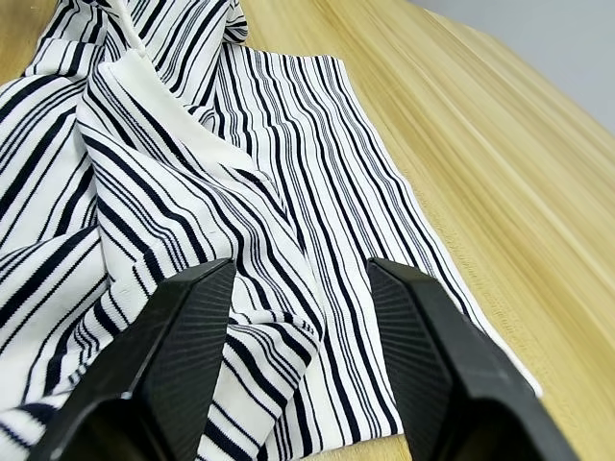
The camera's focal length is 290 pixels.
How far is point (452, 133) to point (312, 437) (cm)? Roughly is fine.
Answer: 34 centimeters.
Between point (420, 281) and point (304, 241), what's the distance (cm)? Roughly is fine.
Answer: 10 centimeters.
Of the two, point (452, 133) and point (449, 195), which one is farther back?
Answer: Point (452, 133).
